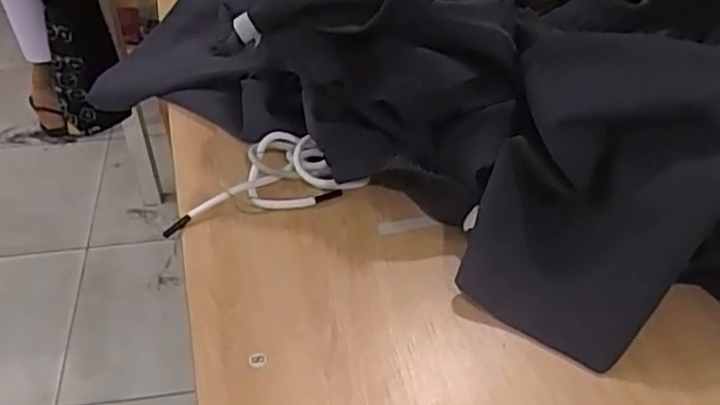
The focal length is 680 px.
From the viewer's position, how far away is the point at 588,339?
16.50 inches

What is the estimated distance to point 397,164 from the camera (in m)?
0.47

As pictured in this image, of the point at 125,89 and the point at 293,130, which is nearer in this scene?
the point at 293,130

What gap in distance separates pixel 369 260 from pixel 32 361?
107.1 centimetres

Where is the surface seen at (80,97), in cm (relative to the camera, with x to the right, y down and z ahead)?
(-50.7, -19.0, 122.6)

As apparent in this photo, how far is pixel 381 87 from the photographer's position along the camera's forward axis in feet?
1.56

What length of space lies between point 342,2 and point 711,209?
10.58 inches

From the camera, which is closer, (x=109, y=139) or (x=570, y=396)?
(x=570, y=396)

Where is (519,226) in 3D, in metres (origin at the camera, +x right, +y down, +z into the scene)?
(0.107, 0.016, 0.454)

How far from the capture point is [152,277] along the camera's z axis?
1.46 meters

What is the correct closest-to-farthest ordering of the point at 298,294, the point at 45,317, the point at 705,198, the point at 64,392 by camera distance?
the point at 705,198 → the point at 298,294 → the point at 64,392 → the point at 45,317

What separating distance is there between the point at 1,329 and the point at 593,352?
1296 mm

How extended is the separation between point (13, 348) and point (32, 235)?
0.33 meters

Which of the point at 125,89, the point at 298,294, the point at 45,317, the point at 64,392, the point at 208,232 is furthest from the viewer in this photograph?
the point at 45,317

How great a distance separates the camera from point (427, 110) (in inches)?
19.05

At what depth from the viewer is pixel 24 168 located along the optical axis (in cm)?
180.6

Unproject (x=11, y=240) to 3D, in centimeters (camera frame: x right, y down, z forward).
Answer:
(-80.2, 8.7, 156.0)

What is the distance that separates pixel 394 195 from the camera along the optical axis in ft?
1.74

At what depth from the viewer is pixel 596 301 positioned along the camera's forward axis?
1.380 feet

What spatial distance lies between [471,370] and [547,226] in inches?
4.24

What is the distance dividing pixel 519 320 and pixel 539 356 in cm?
2.7

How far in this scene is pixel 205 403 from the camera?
0.41 meters

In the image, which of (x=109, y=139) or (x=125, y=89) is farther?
(x=109, y=139)
